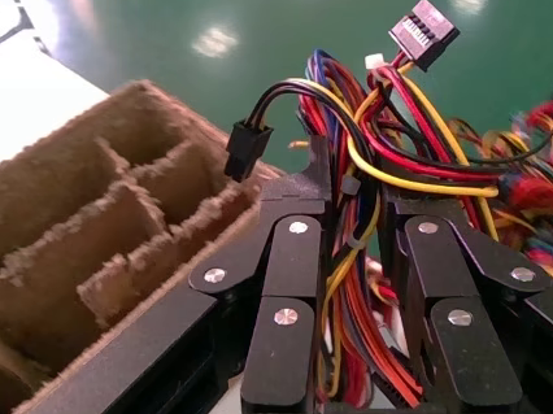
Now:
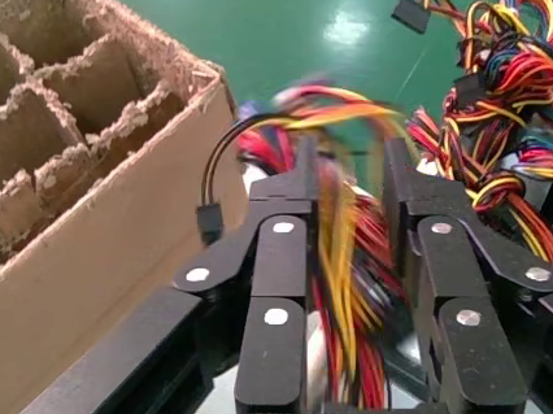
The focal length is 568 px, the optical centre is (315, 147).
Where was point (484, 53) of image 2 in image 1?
[498, 176]
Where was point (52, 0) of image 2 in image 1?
[143, 111]
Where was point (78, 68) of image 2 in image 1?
[164, 168]
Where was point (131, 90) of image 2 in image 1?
[203, 186]
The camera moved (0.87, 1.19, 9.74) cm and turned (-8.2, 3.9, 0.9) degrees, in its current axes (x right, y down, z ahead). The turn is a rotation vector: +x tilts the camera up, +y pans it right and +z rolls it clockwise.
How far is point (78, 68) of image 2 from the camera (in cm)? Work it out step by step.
In image 1: (164, 168)
Lens distortion: small
Corrected for the turn = (164, 168) rotated by (8.2, -3.9, -0.9) degrees = (121, 89)
Disparity in x = 121 − 78 = 43 px
Pixels from centre = 121 − 315 = -194 px
Depth = (focal length × move right − pixels from centre × move ahead) ÷ disparity = (568 × 0.87 − (-194) × 9.74) ÷ 43 = (494.16 − (-1889.56)) ÷ 43 = 2383.72 ÷ 43 = 55.4 cm
